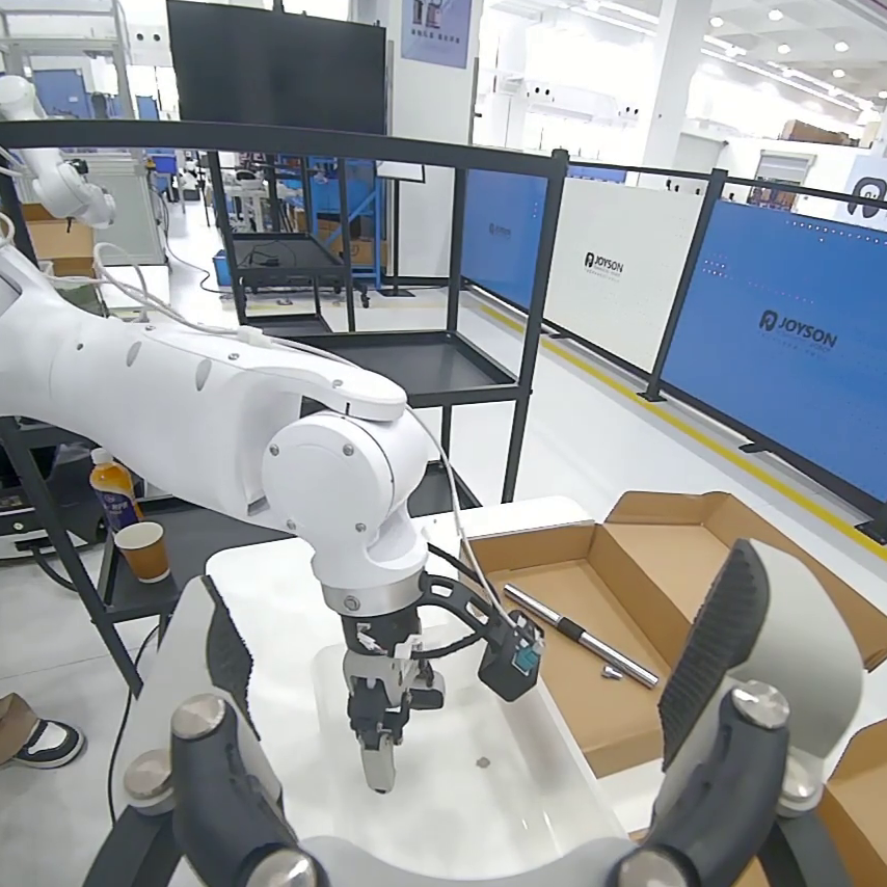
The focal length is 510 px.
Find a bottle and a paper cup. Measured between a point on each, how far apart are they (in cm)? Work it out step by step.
Bottle: pixel (110, 478), depth ≈ 79.2 cm
Paper cup: pixel (142, 542), depth ≈ 77.4 cm
Offset across the image ≈ 12.4 cm
Depth offset = 79.2 - 77.4 = 1.8 cm
Total distance = sqrt(offset across the image^2 + depth offset^2) = sqrt(12.4^2 + 1.8^2) = 12.5 cm
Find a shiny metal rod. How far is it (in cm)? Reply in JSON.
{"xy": [562, 626], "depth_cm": 60.0}
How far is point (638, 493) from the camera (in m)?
0.70
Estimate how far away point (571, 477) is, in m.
1.90
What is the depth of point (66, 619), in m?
1.11
